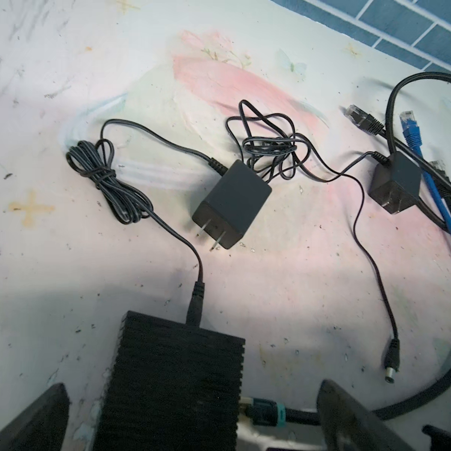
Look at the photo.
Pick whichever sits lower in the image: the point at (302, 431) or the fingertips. The point at (302, 431).
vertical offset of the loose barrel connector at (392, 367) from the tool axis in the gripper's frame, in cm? Down: 7.2 centimetres.
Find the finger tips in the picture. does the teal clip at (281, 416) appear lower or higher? Lower.
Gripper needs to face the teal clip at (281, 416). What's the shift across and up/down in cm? Right: 5.2 centimetres, down: 5.4 centimetres.
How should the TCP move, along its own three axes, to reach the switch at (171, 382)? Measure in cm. Left: 0.8 centimetres, down: 2.1 centimetres, forward: 2.0 centimetres.
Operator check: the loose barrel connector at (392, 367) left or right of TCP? Right.
